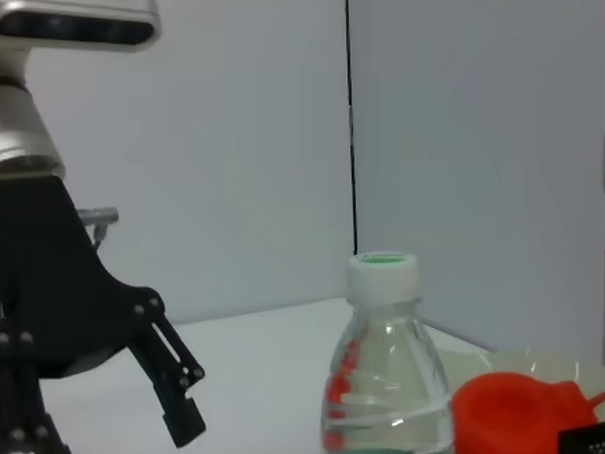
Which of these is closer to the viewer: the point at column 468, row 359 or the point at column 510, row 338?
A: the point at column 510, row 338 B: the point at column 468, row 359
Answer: B
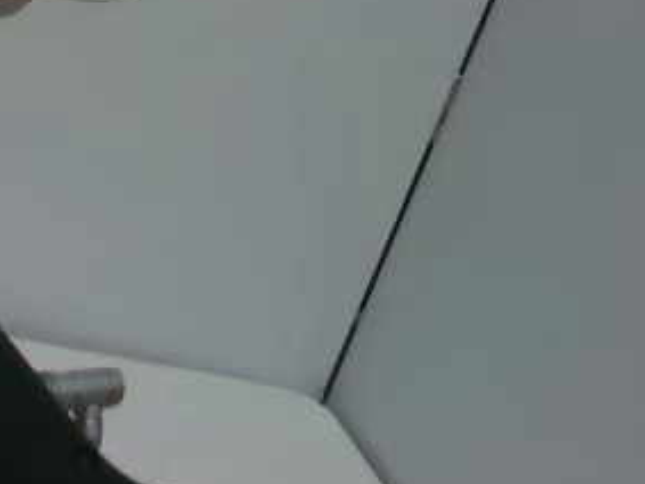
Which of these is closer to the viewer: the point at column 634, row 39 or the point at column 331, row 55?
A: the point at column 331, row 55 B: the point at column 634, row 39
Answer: B
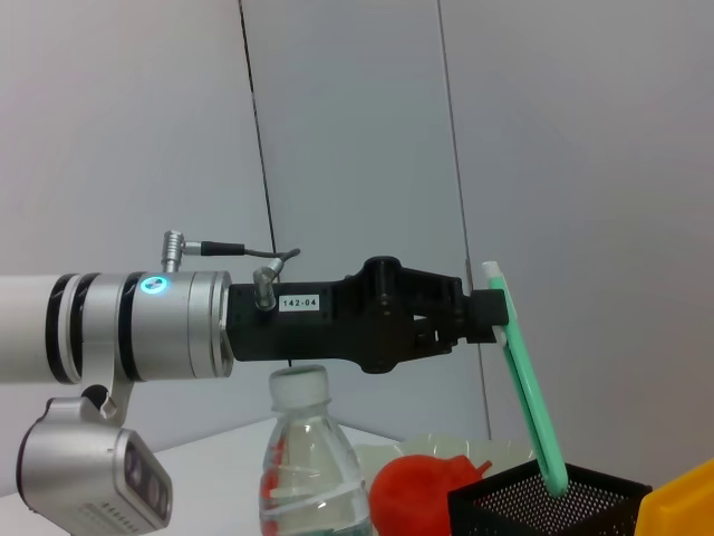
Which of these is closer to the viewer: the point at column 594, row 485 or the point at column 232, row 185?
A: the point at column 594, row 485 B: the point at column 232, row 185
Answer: A
